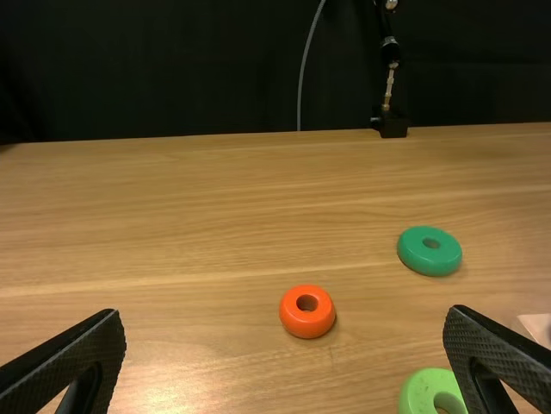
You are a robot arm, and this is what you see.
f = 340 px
Q1. Say the depth of the surface at (x=81, y=350). (in metres)
A1. 0.065

Q2. Say the depth of the surface at (x=478, y=324). (in metres)
A2. 0.071

Q3. Say the depth of the surface at (x=269, y=244). (in metres)
A3. 0.347

Q4. Say the depth of the surface at (x=223, y=34). (in metres)
A4. 0.606

Q5. Say the depth of the surface at (x=55, y=243). (in metres)
A5. 0.345

Q6. Say the depth of the surface at (x=179, y=267). (in metres)
A6. 0.317

Q7. Is the separation between the surface at (x=478, y=304) and the camera under 0.16 m?
A7. Nope.

Q8. What's the 3D distance the surface at (x=223, y=34) to the surface at (x=179, y=267) (metres)?
A8. 0.469

